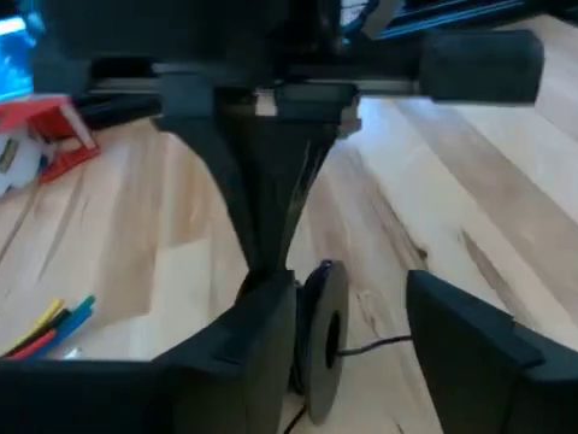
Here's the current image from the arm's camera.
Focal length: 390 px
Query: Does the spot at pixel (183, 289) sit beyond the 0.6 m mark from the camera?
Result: No.
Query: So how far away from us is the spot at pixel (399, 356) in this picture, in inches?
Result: 7.4 in.
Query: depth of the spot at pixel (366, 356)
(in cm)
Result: 19.2 cm.
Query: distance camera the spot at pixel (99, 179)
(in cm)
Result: 36.9 cm.
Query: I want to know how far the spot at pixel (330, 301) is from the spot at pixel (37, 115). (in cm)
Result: 35.5 cm.
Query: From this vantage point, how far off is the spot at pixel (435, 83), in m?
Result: 0.110 m.
